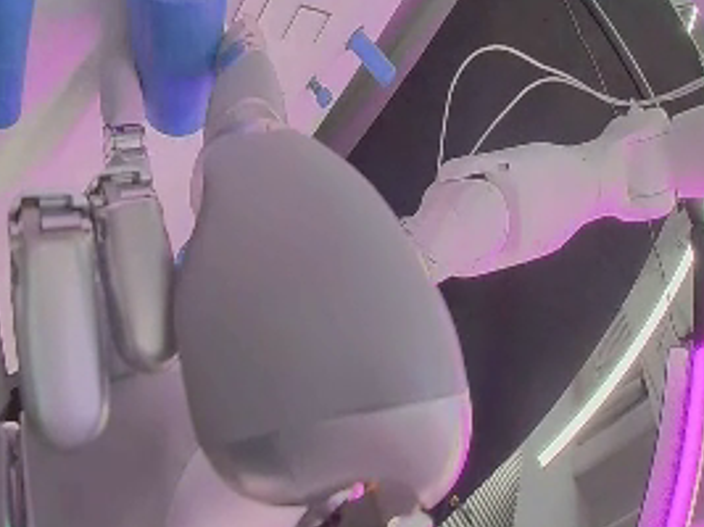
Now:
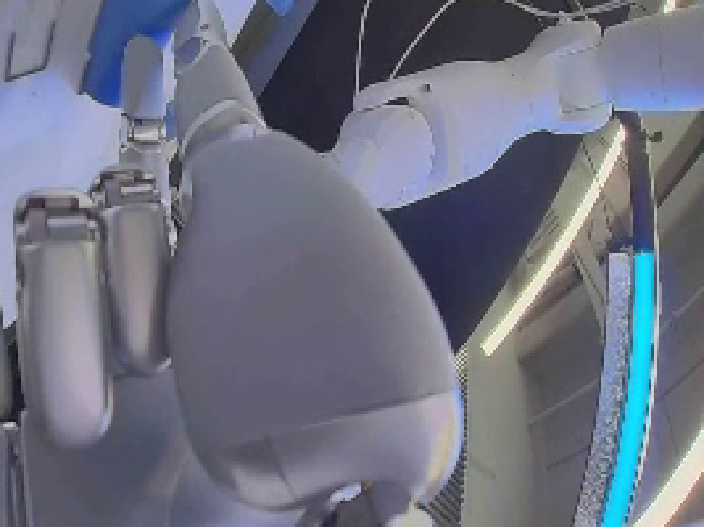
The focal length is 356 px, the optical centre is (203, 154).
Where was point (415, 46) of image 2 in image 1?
[495, 126]
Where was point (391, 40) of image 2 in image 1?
[474, 120]
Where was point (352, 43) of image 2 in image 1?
[437, 119]
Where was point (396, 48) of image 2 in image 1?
[478, 127]
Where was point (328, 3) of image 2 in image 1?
[415, 81]
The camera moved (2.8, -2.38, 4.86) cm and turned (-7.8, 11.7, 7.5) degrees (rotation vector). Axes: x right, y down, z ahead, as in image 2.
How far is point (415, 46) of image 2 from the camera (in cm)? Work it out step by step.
In image 1: (495, 126)
Lens distortion: too large to triangulate
Depth by eye ≈ 65.6 cm
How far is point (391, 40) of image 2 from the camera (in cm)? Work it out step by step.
In image 1: (474, 120)
Lens distortion: too large to triangulate
Depth by eye ≈ 66.8 cm
